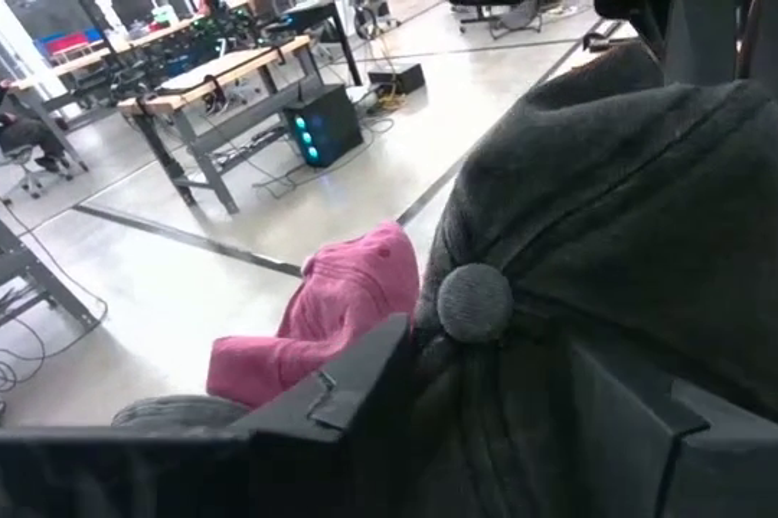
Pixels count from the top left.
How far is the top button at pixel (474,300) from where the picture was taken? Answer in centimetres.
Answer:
9.8 cm
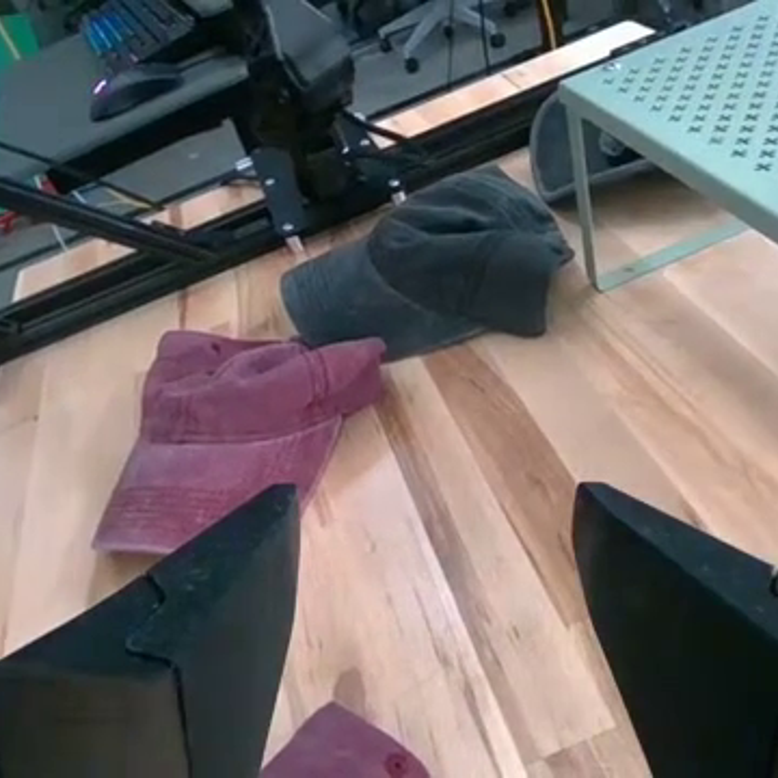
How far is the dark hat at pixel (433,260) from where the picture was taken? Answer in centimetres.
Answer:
49.4 cm
